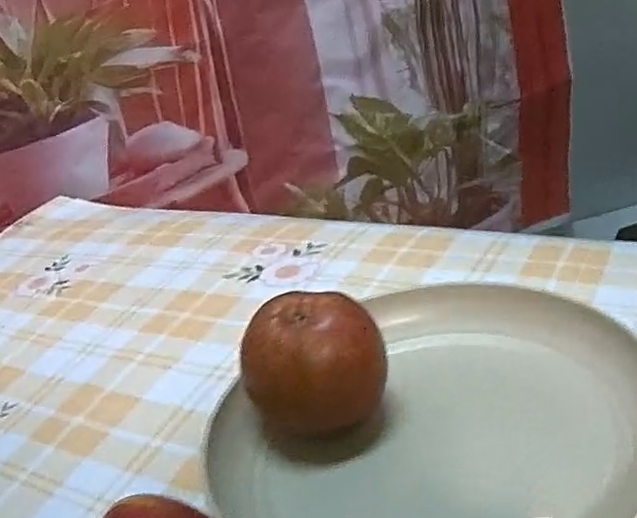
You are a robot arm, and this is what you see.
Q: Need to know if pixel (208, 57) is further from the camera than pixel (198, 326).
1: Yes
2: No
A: 1
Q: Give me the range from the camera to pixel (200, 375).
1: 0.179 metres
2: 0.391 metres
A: 2
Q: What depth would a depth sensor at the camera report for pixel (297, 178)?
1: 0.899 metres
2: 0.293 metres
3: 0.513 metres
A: 1
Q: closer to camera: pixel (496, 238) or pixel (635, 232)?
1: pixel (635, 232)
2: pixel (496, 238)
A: 2
